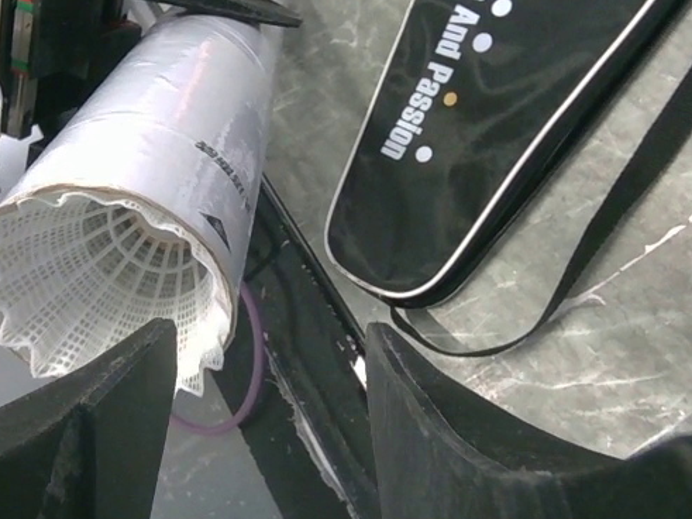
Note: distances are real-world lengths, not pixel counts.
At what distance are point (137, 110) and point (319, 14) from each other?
13.11 inches

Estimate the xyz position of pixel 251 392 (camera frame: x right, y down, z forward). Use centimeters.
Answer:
(-6.9, 9.6, 43.8)

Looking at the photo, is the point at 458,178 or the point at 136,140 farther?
the point at 458,178

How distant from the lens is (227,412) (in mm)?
471

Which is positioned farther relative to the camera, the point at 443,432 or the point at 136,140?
the point at 136,140

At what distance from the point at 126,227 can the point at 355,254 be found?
236mm

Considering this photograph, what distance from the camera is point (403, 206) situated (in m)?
0.401

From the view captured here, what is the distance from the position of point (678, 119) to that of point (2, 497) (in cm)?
37.4

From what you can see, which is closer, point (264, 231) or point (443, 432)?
point (443, 432)

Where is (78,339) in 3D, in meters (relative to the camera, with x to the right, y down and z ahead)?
(-0.077, 0.023, 0.170)

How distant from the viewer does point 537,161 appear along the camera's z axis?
0.367 metres

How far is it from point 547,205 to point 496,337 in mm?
85

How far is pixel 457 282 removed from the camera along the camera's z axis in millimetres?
387

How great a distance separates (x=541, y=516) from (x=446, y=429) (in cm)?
3.4

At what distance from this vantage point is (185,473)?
48.5 centimetres

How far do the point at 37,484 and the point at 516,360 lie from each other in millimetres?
339

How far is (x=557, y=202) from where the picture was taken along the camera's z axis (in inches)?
14.72

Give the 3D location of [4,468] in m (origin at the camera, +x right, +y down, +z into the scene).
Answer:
(-0.035, 0.021, 0.059)

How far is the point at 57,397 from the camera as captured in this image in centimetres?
9.2

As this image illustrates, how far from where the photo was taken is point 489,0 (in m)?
0.395

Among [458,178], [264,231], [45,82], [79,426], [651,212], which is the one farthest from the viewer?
[264,231]

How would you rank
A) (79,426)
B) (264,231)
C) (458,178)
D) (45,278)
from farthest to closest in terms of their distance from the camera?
(264,231) > (458,178) > (45,278) > (79,426)

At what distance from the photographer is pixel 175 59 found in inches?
8.72
